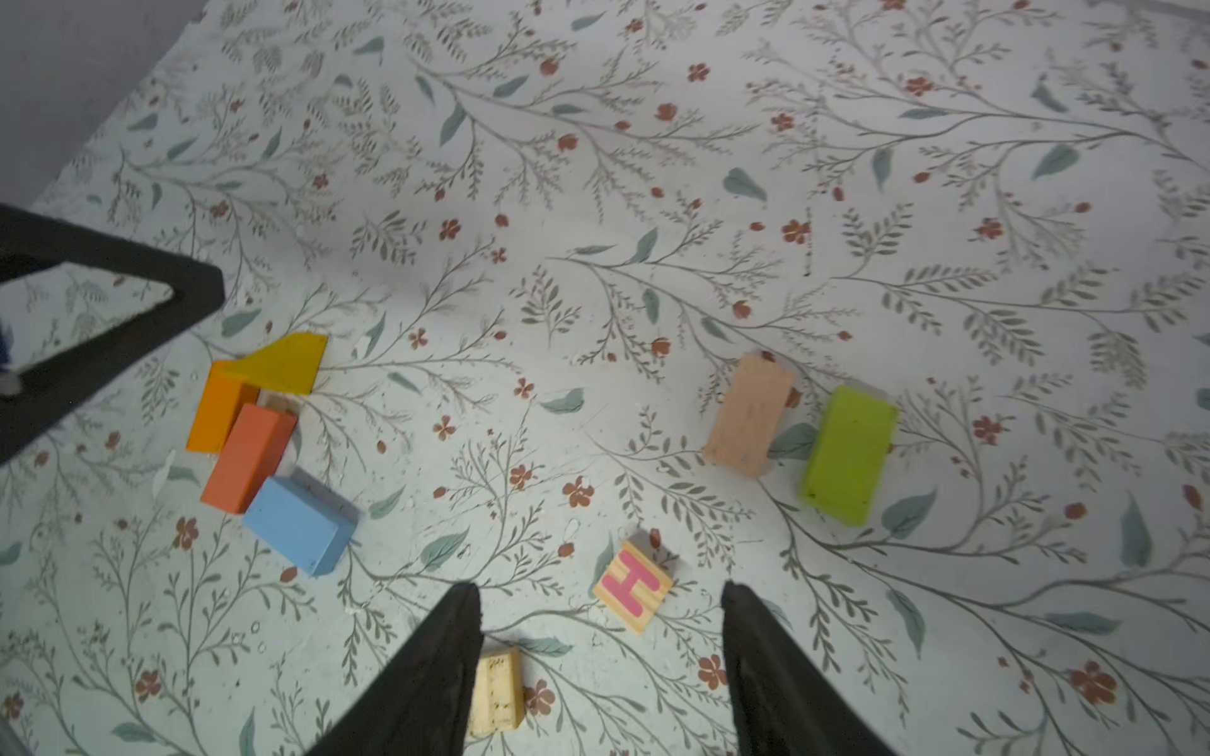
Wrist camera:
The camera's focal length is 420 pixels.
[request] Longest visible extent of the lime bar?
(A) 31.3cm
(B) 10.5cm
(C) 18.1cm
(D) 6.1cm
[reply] (D) 6.1cm
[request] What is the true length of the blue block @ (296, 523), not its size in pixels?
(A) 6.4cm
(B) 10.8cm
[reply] (A) 6.4cm
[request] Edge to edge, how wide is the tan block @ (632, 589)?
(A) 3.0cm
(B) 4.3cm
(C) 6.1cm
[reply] (A) 3.0cm
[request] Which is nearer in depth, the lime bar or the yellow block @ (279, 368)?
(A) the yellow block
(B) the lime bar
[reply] (B) the lime bar
